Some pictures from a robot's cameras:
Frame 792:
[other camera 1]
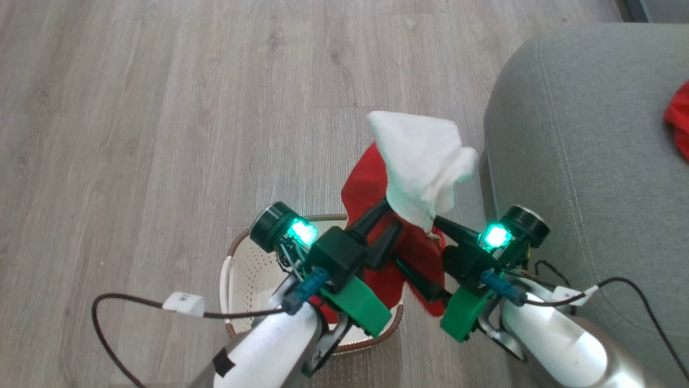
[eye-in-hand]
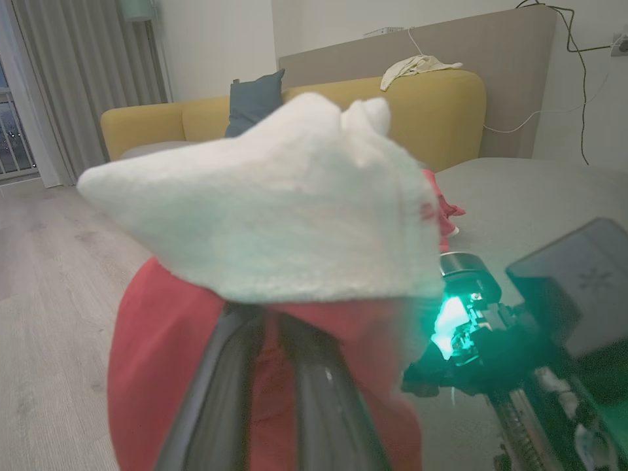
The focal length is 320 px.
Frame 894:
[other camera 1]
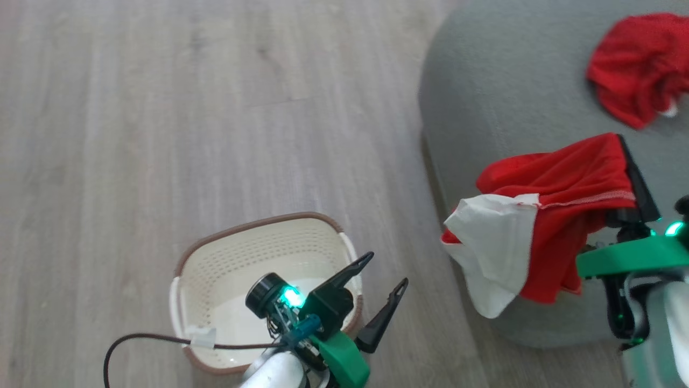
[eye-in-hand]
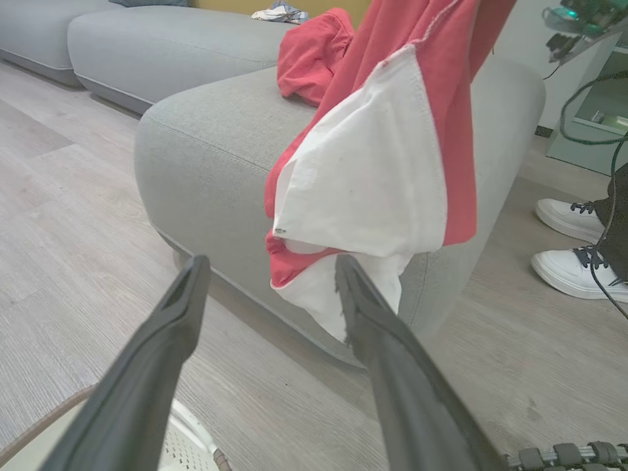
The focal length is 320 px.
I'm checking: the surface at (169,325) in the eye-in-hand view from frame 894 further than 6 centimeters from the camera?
Yes.
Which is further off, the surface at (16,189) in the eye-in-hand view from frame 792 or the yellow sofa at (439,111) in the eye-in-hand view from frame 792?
The surface at (16,189) in the eye-in-hand view from frame 792.
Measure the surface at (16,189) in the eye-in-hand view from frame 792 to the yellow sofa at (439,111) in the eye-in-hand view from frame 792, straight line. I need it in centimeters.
Approx. 359 centimeters.
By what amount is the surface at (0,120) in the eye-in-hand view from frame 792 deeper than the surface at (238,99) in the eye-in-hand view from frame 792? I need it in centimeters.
Approx. 64 centimeters.
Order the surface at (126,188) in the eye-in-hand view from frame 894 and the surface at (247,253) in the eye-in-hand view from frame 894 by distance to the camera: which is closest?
The surface at (247,253) in the eye-in-hand view from frame 894.
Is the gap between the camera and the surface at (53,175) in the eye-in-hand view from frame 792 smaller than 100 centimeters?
No.
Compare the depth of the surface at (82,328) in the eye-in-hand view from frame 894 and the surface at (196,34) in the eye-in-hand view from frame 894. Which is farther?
The surface at (196,34) in the eye-in-hand view from frame 894.
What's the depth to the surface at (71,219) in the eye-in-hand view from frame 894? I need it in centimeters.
Approx. 77 centimeters.
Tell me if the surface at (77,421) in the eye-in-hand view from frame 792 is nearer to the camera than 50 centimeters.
No.
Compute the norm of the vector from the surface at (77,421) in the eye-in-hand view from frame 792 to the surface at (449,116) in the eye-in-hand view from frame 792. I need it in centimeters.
Approx. 152 centimeters.
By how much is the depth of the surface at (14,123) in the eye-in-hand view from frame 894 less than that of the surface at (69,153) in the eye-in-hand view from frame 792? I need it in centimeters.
171 centimeters.
